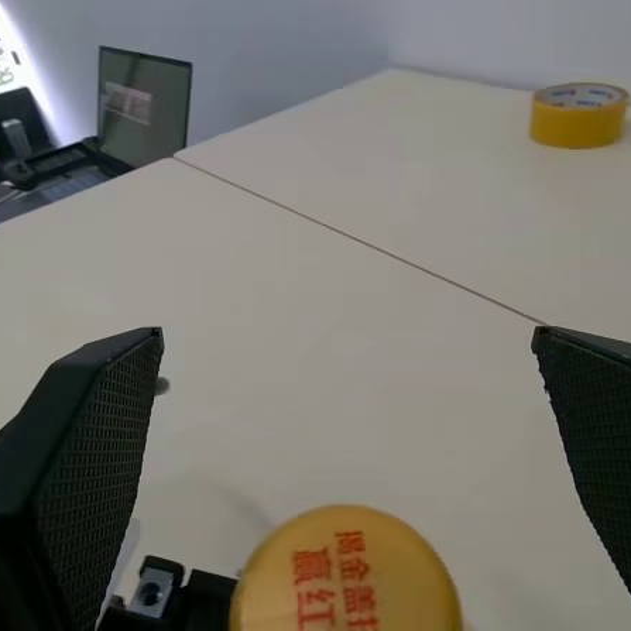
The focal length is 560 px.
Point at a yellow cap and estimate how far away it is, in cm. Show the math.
Pixel: (349, 568)
Edges: (246, 568), (445, 568)
Span in pixels = 445 - 246 = 199 px
Real span ≈ 3.8 cm
Distance from the camera = focal length × real span / span in pixels = 560 × 3.8 / 199 = 10.7 cm
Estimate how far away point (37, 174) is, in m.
1.013
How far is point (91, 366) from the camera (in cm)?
7.5
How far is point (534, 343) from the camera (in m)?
0.106
